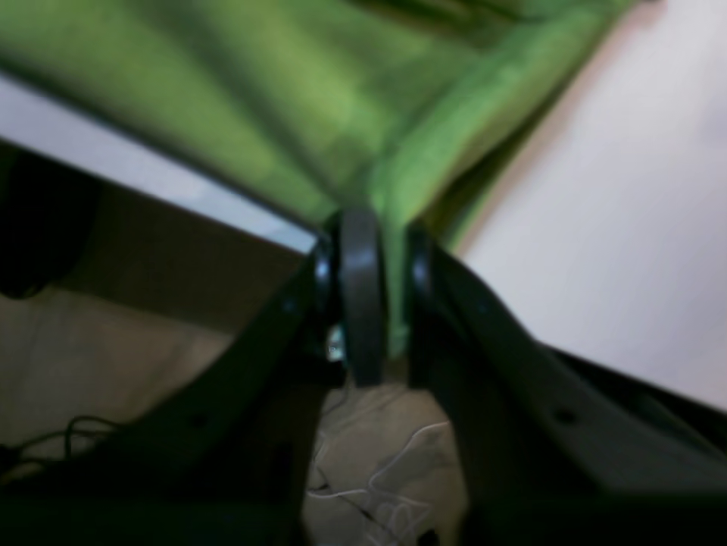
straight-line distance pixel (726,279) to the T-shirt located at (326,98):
17.5 centimeters
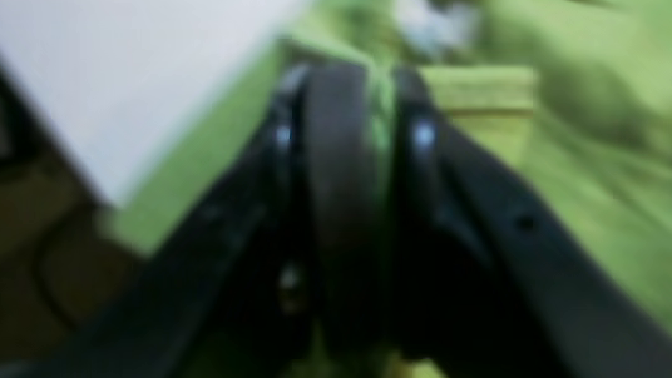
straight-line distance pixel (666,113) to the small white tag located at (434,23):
6.3 centimeters
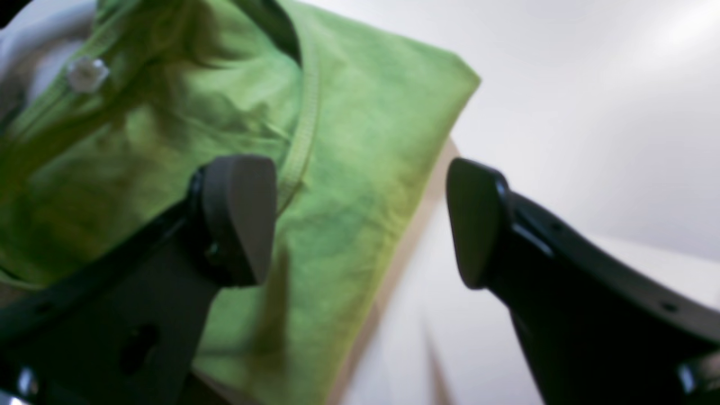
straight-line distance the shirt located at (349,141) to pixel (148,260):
11.7 centimeters
